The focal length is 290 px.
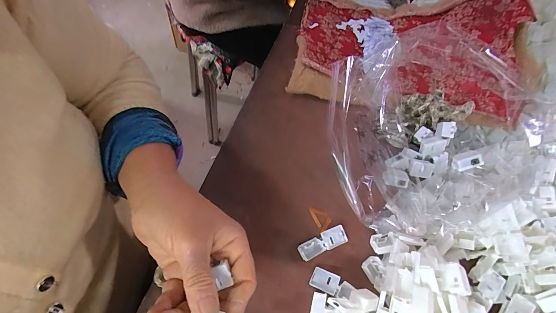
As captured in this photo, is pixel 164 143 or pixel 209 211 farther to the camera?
pixel 164 143

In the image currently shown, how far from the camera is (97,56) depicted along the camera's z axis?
29.0 centimetres

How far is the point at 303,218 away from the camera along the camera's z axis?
0.335m

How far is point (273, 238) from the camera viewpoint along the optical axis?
32.1 centimetres

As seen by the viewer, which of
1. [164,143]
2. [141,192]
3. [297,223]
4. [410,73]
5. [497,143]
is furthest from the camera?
[410,73]

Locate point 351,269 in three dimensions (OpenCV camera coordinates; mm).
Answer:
(78, 120, 311)

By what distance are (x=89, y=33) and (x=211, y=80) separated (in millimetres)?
605

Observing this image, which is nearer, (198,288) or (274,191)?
(198,288)

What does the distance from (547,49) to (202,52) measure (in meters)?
0.735

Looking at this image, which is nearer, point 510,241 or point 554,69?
point 510,241

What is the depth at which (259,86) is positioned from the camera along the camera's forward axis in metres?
0.418

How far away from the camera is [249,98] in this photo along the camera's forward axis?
0.406 m

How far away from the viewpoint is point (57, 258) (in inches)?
9.20

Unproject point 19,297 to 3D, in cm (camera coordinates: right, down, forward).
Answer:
(-18.5, 10.1, 20.9)

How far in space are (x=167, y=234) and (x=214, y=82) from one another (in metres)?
0.718

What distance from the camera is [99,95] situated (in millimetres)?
315

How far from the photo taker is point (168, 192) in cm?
23.3

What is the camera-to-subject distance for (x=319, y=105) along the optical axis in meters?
0.416

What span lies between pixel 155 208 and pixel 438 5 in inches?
21.07

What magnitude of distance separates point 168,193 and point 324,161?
201 millimetres

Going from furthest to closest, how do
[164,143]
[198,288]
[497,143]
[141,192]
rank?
[497,143], [164,143], [141,192], [198,288]

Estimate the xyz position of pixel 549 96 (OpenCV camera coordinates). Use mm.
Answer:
(343, -76, 368)

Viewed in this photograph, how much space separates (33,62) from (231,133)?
0.206 metres
